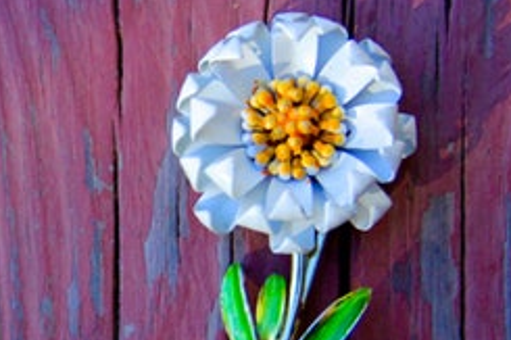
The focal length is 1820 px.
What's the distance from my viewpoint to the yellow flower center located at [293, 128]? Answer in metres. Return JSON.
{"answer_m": 0.261}
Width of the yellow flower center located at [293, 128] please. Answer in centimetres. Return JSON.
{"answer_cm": 1.4}
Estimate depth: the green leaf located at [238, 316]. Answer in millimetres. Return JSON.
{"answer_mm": 267}
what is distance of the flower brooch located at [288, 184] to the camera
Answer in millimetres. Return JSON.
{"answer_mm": 262}
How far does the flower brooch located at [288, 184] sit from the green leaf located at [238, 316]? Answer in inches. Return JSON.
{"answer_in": 0.8}
